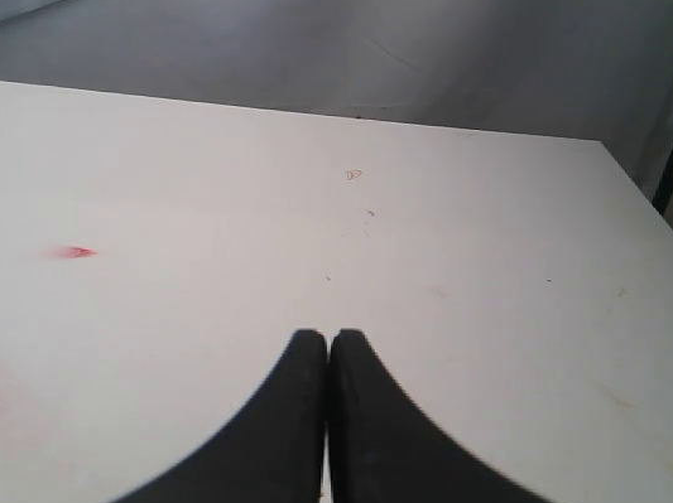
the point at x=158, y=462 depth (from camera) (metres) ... 0.307
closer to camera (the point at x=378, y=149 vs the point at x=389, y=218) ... point at x=389, y=218
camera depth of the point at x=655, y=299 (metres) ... 0.473
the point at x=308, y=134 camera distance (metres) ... 0.633
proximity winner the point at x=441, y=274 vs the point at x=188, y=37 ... point at x=441, y=274
